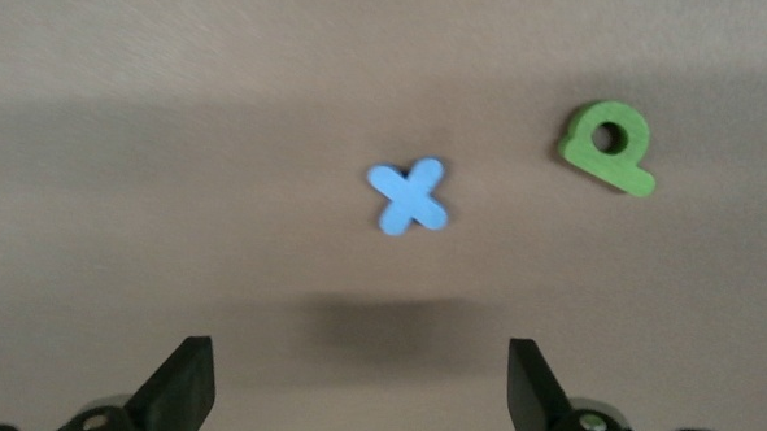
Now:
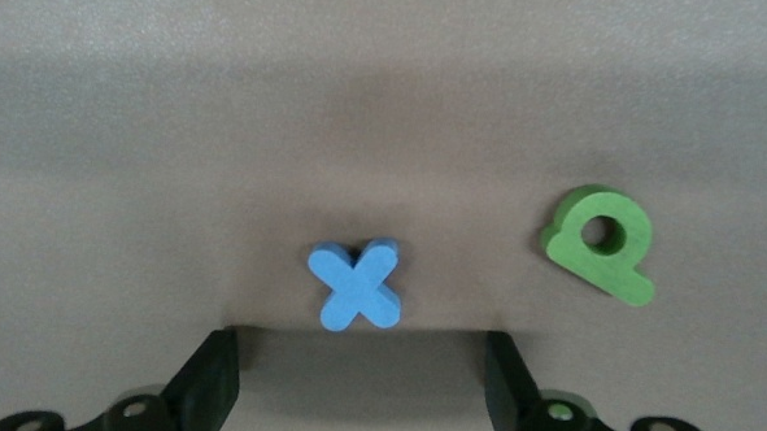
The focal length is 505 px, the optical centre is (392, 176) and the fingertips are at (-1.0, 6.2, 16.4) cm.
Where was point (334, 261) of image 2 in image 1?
[391, 175]
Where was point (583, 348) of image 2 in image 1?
[599, 239]
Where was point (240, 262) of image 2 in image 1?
[311, 185]
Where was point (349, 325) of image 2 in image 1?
[404, 229]
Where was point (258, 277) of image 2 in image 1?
[327, 196]
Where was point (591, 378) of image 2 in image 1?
[607, 267]
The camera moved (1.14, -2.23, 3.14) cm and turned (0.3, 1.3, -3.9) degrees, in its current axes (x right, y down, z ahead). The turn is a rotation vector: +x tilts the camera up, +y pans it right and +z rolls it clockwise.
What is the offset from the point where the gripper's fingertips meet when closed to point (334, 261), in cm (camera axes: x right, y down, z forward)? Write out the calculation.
In image 1: (391, 175)
Lens distortion: small
Corrected for the turn = (391, 175) rotated by (-0.3, -1.3, 3.9) degrees = (380, 177)
Disparity in y = 177 - 261 = -84 px
Pixels from centre = 177 - 176 = 1 px
Depth = (focal length * move down - pixels from centre * move ahead) / disparity = (505 * (-2.23) - 1 * 3.14) / (-84) = (-1126.15 - 3.14) / (-84) = -1129.29 / (-84) = 13.4 cm
Right of the camera = (x - centre x) * depth / focal length = (334 - 392) * 13.4 / 505 = -1.5 cm
Down from the camera = (y - centre y) * depth / focal length = (261 - 176) * 13.4 / 505 = 2.3 cm
From the fingertips = (right, down, depth) - fingertips = (-1.5, 2.3, 13.4) - (-1.0, 6.2, 16.4) = (-0.5, -3.9, -3.0) cm
Between the fingers? no
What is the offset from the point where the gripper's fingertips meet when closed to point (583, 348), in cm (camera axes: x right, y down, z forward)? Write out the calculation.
In image 1: (599, 239)
Lens distortion: small
Corrected for the turn = (599, 239) rotated by (-0.3, -1.3, 3.9) degrees = (581, 255)
Disparity in y = 255 - 348 = -93 px
Pixels from centre = 255 - 176 = 79 px
Depth = (focal length * move down - pixels from centre * move ahead) / disparity = (505 * (-2.23) - 79 * 3.14) / (-93) = (-1126.15 - 248.06) / (-93) = -1374.21 / (-93) = 14.8 cm
Right of the camera = (x - centre x) * depth / focal length = (583 - 392) * 14.8 / 505 = 5.6 cm
Down from the camera = (y - centre y) * depth / focal length = (348 - 176) * 14.8 / 505 = 5.0 cm
From the fingertips = (right, down, depth) - fingertips = (5.6, 5.0, 14.8) - (-1.0, 6.2, 16.4) = (6.6, -1.2, -1.6) cm
Between the fingers? no
